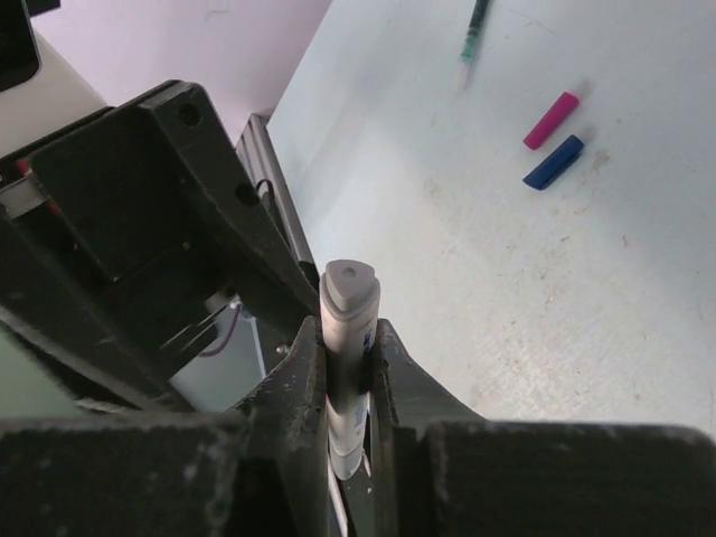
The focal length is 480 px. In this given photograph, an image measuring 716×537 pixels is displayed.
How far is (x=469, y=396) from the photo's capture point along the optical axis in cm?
33.5

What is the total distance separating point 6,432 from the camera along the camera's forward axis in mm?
34

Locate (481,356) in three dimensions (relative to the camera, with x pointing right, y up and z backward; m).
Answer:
(0.086, -0.061, -0.334)

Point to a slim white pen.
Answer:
(348, 293)

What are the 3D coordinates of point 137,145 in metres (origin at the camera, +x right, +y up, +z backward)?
(-0.076, 0.042, -0.165)

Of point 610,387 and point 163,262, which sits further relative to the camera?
point 610,387

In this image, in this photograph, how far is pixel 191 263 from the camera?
0.191 meters

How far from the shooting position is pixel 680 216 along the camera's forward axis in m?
0.249

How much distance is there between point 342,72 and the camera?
586 mm

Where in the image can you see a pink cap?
[552,120]

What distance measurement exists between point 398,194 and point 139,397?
1.116 ft

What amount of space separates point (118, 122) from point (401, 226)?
0.301 metres

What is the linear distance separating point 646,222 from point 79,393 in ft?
0.920

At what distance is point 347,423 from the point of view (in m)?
0.130

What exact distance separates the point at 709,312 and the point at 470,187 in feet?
0.611

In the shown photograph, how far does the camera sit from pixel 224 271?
20.0cm

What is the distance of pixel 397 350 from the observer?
0.361ft

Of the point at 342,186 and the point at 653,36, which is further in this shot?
the point at 342,186

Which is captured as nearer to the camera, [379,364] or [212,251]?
[379,364]

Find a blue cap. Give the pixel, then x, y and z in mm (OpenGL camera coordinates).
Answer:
[554, 162], at (126, 68, -308)
